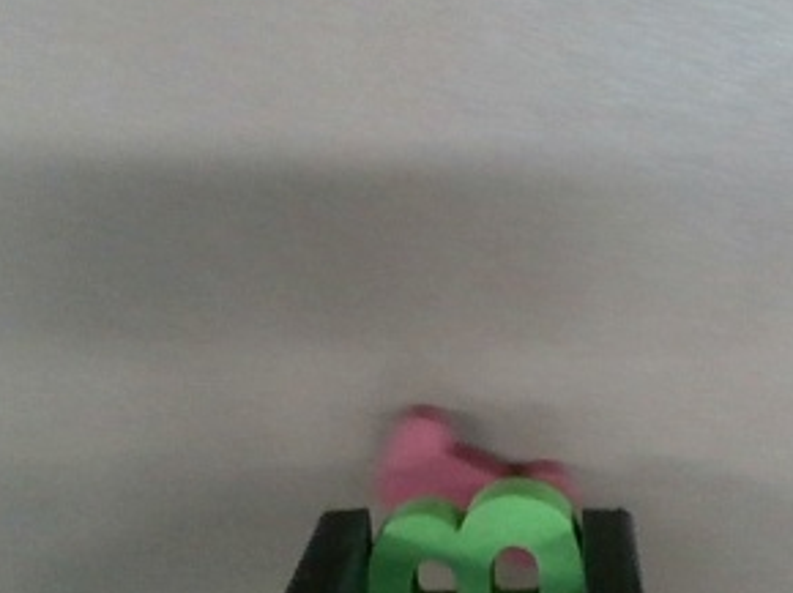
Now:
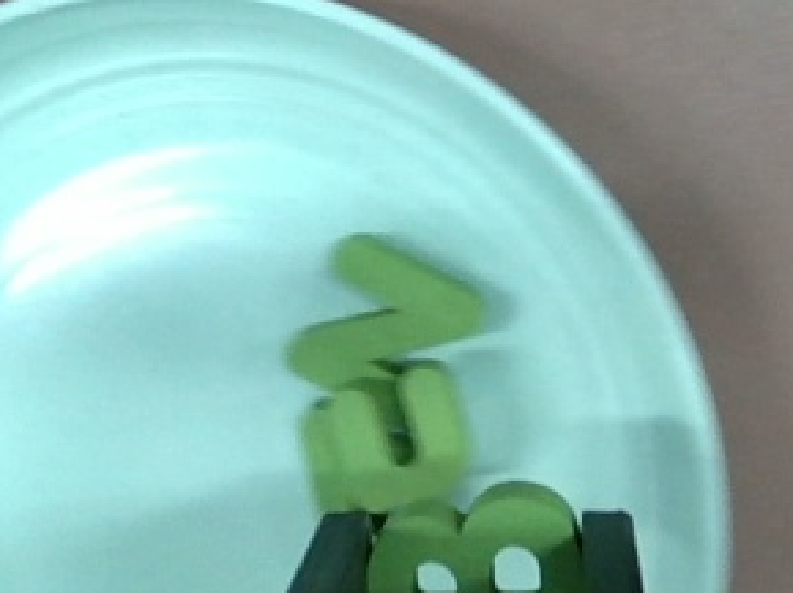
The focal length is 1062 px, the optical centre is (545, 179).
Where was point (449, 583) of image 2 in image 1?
moved
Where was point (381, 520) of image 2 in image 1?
on the gripper
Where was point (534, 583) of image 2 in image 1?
moved
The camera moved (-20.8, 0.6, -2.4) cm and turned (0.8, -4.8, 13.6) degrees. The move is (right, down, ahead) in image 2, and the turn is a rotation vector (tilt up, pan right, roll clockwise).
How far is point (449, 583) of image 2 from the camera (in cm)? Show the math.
Same point in image 1: it moved, so can't triangulate
Depth by eye: about 15.3 cm
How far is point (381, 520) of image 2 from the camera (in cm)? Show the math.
Same point in image 1: it moves with the camera, so can't triangulate
Depth by eye: about 15.9 cm
